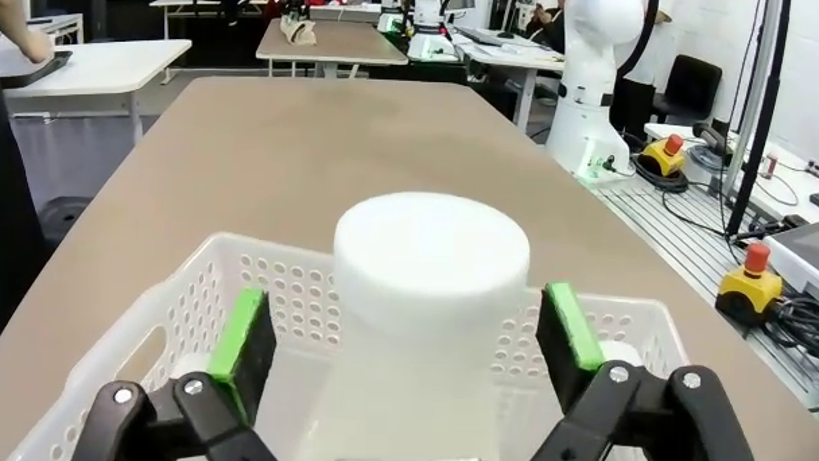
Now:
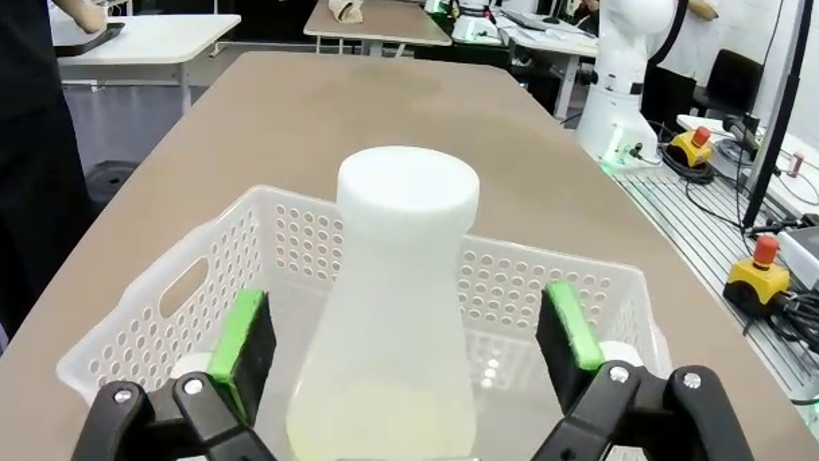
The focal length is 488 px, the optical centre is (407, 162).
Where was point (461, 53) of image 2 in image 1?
[417, 71]
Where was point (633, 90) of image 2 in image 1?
[604, 102]
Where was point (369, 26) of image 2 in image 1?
[323, 47]
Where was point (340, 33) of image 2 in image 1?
[293, 55]
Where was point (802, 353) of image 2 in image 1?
[801, 359]
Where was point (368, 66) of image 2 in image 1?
[325, 89]
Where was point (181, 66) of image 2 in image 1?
[130, 95]
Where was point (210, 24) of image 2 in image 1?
[160, 51]
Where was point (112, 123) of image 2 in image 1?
[65, 156]
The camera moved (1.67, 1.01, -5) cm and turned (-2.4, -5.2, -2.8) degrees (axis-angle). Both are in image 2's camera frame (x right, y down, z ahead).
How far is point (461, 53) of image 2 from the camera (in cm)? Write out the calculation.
In image 1: (417, 71)
Lens distortion: small
Corrected for the turn = (417, 71) rotated by (2.4, 5.2, 2.8) degrees = (467, 51)
Disparity in x = 467 - 461 = 6 px, too small to triangulate
Depth by eye ≈ 201.8 cm
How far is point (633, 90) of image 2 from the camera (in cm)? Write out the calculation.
In image 1: (604, 102)
Lens distortion: too large to triangulate
Depth by eye ≈ 92.3 cm
